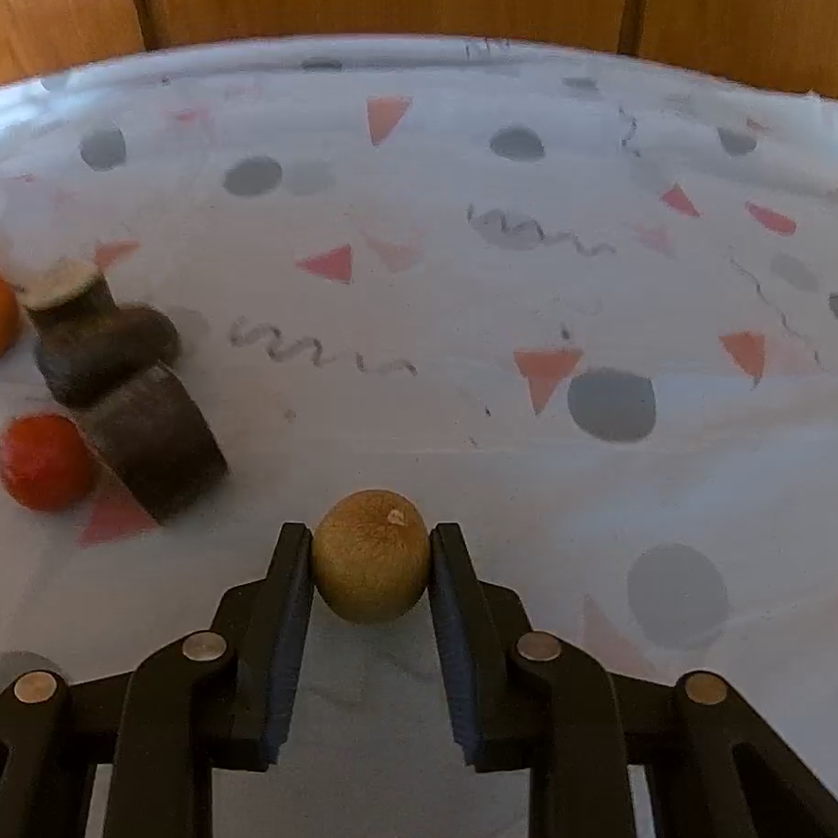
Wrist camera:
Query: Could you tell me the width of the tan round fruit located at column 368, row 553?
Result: 2.4 cm
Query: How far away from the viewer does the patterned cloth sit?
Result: 18.7 cm
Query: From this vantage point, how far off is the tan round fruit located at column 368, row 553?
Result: 10.7 cm
